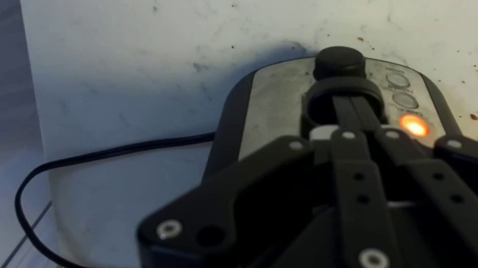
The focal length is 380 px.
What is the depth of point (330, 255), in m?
0.081
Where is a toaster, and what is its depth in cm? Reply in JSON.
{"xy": [276, 103], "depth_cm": 20.2}
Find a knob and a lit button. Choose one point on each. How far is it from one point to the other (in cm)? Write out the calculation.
Knob: pixel (339, 63), depth: about 20.5 cm
Lit button: pixel (414, 125), depth: about 18.7 cm
Offset across the image: about 4.7 cm
Depth offset = 20.5 - 18.7 = 1.8 cm
Total distance = sqrt(offset across the image^2 + depth offset^2) = sqrt(4.7^2 + 1.8^2) = 5.0 cm
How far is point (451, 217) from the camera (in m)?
0.082
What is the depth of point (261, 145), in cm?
17.6
